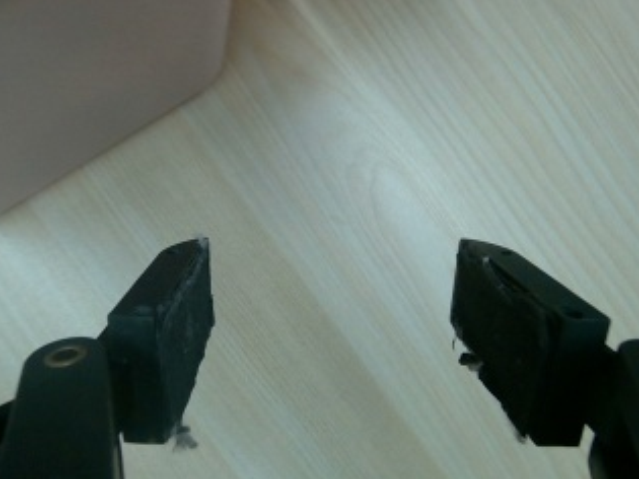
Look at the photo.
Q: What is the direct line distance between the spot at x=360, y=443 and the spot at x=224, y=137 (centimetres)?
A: approximately 16.9 centimeters
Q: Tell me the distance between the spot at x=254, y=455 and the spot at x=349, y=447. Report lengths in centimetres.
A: approximately 4.8 centimeters
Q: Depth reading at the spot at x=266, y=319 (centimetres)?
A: approximately 21.7 centimeters
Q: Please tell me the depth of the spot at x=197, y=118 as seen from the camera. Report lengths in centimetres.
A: approximately 21.4 centimeters
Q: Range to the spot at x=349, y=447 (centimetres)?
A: approximately 22.3 centimeters
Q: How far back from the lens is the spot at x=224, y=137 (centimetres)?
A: approximately 21.7 centimeters
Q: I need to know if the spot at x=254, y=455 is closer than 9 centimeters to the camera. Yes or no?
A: no
